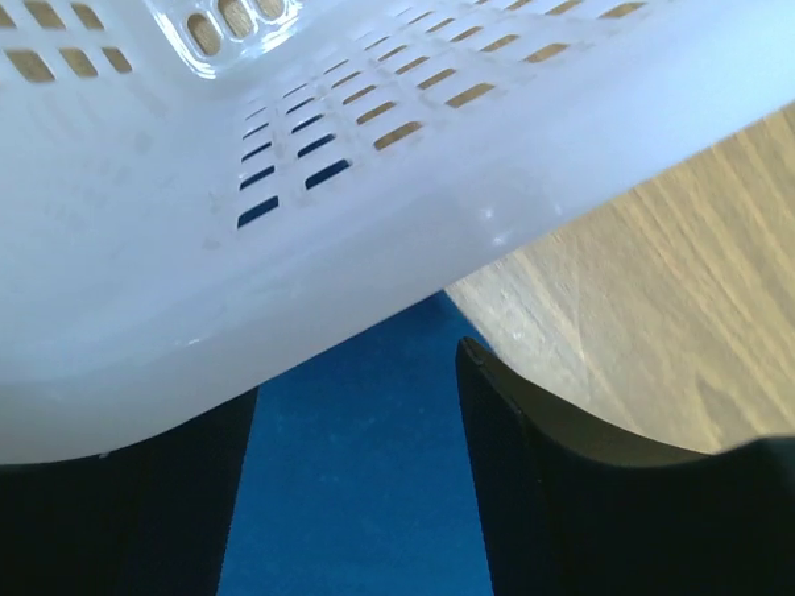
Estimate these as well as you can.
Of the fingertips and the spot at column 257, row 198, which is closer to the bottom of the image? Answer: The fingertips are closer to the bottom edge than the spot at column 257, row 198.
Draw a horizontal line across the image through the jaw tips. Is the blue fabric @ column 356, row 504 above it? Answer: No.
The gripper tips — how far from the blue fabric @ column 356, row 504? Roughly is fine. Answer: Close to 0.08m.
